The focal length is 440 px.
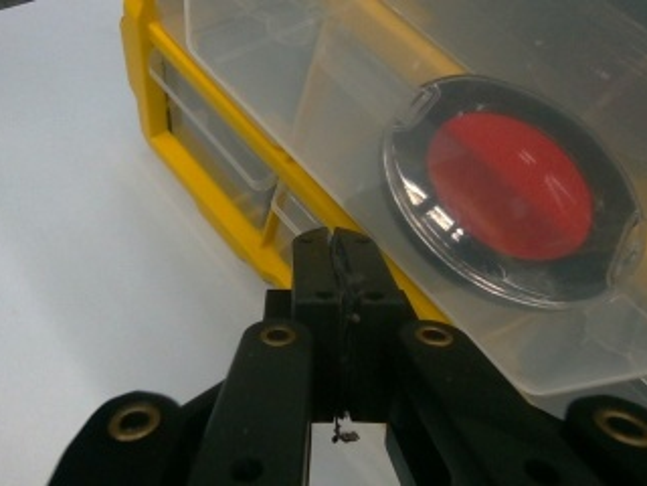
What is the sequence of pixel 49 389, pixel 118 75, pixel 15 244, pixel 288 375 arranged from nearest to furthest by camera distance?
pixel 288 375
pixel 49 389
pixel 15 244
pixel 118 75

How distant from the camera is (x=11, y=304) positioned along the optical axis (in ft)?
0.873

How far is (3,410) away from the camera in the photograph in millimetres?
239

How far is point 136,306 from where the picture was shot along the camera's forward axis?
0.287 m

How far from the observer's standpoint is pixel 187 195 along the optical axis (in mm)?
336

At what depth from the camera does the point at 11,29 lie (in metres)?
0.367

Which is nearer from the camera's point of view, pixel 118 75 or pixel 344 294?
pixel 344 294

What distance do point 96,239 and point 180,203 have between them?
67mm

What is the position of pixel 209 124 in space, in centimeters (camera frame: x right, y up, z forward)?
(-6.6, 6.8, 24.7)

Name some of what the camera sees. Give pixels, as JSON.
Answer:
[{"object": "round red-centred disc", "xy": [510, 187]}, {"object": "clear drawer", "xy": [567, 365]}]

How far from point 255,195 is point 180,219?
0.280 ft

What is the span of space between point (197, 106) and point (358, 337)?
0.684 ft

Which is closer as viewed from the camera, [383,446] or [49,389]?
[49,389]

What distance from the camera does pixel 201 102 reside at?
24.5 centimetres

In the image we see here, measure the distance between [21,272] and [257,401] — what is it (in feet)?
0.956

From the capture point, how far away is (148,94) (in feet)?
0.934

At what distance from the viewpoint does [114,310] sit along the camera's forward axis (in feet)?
0.924

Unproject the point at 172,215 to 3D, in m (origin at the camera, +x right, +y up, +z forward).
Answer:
(-0.115, 0.021, 0.325)
